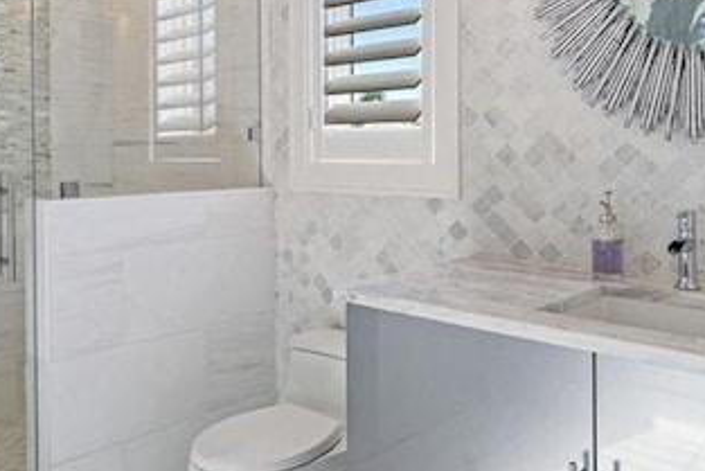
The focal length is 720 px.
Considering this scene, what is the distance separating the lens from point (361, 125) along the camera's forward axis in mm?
2385

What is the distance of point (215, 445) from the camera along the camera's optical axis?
200cm

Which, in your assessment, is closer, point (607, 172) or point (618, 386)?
point (618, 386)

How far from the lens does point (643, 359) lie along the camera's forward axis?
1205 millimetres

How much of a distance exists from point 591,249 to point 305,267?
117 cm

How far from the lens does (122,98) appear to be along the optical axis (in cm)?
264

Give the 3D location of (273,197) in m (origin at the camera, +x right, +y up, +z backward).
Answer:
(-0.29, 0.15, -2.75)

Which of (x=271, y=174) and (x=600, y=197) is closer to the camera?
(x=600, y=197)

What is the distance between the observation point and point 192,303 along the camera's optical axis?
2564 millimetres

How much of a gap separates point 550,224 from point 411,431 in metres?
0.66

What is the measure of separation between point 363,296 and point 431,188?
2.06 feet

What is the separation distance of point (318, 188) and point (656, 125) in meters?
1.24

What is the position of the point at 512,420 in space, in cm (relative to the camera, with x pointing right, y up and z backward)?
(31, -35, -142)

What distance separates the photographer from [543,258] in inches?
75.8

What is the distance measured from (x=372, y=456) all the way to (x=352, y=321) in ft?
1.00

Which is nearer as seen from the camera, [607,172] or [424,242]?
[607,172]

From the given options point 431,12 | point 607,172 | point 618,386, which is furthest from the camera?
point 431,12

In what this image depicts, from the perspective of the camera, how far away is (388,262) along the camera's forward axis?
2367 mm

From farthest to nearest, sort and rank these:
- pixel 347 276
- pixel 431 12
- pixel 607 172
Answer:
pixel 347 276 → pixel 431 12 → pixel 607 172

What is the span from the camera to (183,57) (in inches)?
106

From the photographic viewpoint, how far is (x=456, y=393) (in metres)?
1.51

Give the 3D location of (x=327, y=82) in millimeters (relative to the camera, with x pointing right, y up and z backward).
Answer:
(-83, 538, -2482)

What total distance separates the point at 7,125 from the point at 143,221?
20.8 inches
